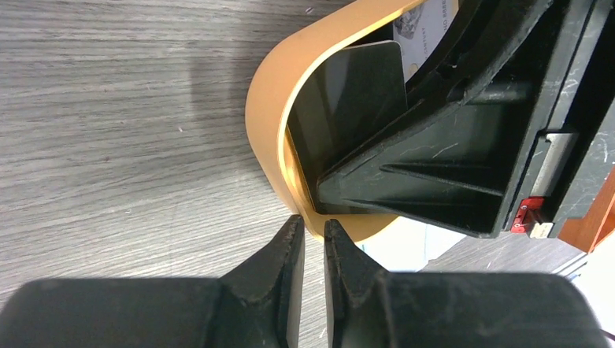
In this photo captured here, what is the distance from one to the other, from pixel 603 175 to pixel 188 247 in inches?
6.87

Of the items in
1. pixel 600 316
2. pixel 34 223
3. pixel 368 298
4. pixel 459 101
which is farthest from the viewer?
pixel 600 316

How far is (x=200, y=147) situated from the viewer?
15.5 centimetres

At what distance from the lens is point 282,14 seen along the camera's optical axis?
149mm

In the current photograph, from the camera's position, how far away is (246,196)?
17.8 centimetres

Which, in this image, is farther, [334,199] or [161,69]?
[334,199]

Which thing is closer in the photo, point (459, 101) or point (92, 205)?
point (459, 101)

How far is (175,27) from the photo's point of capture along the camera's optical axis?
131 mm

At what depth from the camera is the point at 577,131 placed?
4.19 inches

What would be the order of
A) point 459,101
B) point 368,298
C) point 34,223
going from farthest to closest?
1. point 34,223
2. point 459,101
3. point 368,298

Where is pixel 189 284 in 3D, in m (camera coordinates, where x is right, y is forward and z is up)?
(-0.012, 0.034, -0.011)

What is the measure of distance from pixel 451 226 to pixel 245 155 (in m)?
0.100

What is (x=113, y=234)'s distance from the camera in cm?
15.0

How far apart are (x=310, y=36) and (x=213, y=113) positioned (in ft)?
0.176

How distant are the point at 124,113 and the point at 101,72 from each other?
0.64 inches

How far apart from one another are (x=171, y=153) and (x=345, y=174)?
0.076 meters

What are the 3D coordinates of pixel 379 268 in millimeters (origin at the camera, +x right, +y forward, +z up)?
(18, 86, -24)

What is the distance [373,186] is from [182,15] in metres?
0.102

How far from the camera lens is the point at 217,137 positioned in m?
0.157

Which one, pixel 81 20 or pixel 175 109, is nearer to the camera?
pixel 81 20

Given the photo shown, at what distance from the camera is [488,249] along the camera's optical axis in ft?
1.202

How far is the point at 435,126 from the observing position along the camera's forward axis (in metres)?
0.126

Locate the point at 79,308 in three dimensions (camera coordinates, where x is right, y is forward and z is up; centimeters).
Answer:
(-2.2, 3.3, -1.3)
